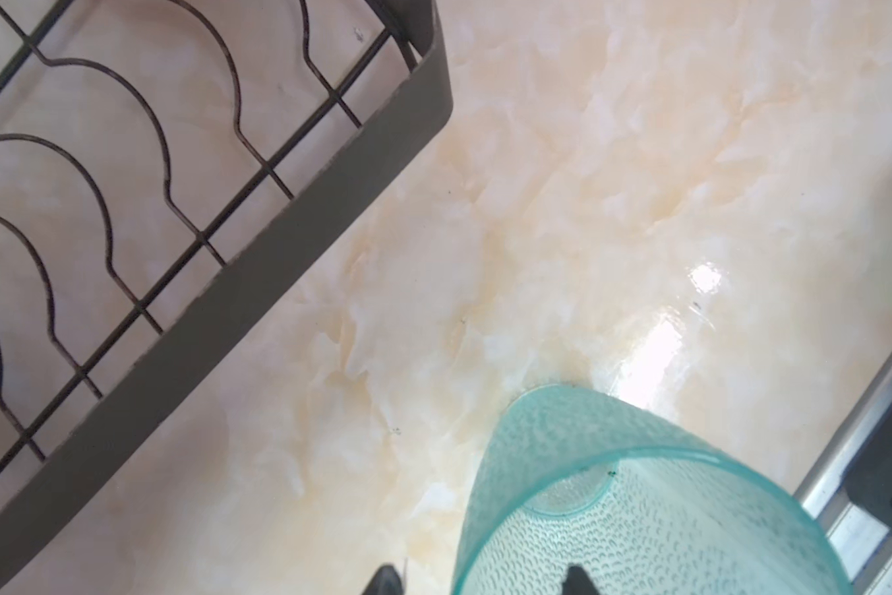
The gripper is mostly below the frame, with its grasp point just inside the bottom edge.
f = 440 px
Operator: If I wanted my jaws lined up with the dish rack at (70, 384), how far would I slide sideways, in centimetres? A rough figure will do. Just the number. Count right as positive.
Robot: -16
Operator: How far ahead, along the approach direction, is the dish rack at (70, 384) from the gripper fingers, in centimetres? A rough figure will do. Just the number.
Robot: 9
